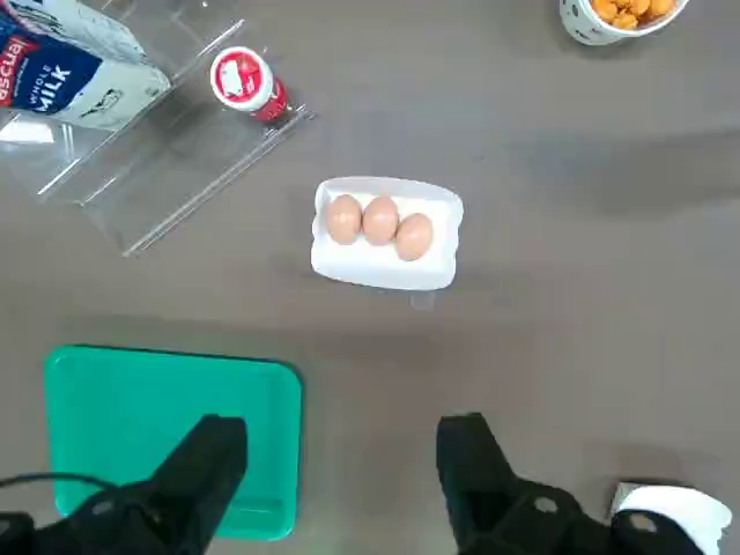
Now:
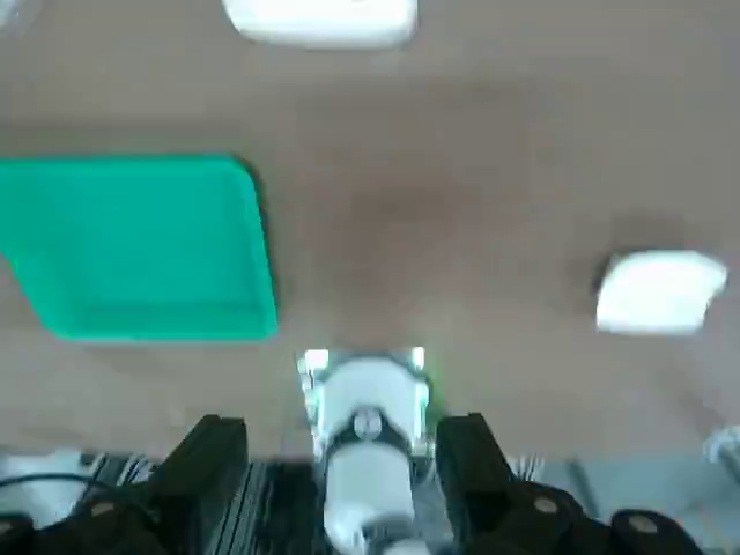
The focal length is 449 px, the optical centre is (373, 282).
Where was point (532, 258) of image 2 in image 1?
[544, 477]
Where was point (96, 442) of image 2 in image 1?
out of view
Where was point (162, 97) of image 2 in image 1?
[239, 311]
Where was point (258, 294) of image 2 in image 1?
[282, 491]
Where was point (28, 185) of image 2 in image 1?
[100, 369]
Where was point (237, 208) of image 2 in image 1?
[280, 407]
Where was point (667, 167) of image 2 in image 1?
[658, 404]
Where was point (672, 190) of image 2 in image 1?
[665, 425]
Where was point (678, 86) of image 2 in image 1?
[657, 342]
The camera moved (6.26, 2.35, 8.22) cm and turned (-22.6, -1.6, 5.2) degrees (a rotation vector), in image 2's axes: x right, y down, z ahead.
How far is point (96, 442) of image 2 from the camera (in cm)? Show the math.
Same point in image 1: out of view, so can't triangulate
Depth ~ 82.0 cm
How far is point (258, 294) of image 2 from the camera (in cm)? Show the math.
Same point in image 1: (282, 491)
Lens distortion: small
With the camera's turn undone = (282, 491) rotated by (22.6, 1.6, -5.2) degrees = (313, 306)
Parallax in x = 313 - 258 = 55 px
Pixels from centre = 313 - 373 = -60 px
Depth = (focal length * move right - pixels from centre * move ahead) / parallax = (449 * 6.26 - (-60) * 8.22) / 55 = (2810.74 - (-493.2)) / 55 = 3303.94 / 55 = 60.1 cm
